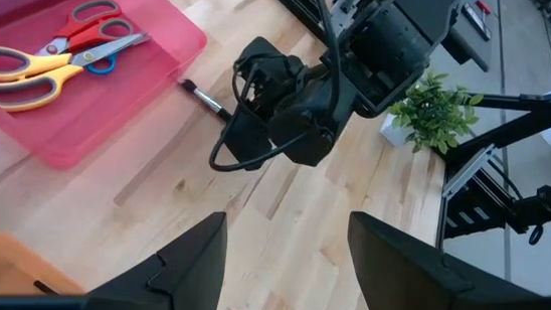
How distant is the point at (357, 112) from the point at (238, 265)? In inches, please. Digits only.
9.1
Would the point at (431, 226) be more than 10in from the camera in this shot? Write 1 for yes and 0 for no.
1
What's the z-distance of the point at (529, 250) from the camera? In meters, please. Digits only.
2.758
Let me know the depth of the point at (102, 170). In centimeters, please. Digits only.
35.9
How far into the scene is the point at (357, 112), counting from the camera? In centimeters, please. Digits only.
32.2
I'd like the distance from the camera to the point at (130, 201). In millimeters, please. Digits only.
361
